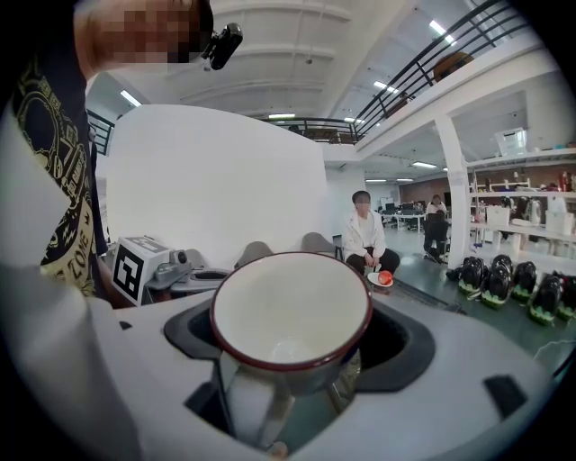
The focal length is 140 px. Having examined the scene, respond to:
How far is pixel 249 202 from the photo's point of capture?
5.438ft

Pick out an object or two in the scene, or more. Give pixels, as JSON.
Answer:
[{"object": "white cup", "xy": [290, 311]}]

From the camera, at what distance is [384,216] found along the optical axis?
5885mm

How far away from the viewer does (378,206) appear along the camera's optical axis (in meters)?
5.667

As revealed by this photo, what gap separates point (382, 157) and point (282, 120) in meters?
3.228

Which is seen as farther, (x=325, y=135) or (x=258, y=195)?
(x=325, y=135)

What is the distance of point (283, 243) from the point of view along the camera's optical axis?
1.792m

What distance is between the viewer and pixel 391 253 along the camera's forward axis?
130.3 centimetres

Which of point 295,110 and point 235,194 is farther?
point 295,110

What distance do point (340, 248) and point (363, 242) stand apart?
28.3 centimetres

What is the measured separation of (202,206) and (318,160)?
1654 millimetres

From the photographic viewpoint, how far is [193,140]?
55.09 inches

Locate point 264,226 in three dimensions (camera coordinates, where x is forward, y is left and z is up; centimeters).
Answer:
(172.7, 36.9, 0.0)

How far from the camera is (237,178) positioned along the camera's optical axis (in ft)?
5.220

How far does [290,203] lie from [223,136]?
1278mm

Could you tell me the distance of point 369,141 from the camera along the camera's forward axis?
2750mm

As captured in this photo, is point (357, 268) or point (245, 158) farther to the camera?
point (245, 158)

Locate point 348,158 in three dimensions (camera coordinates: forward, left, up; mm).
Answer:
(3361, -1543, 1888)
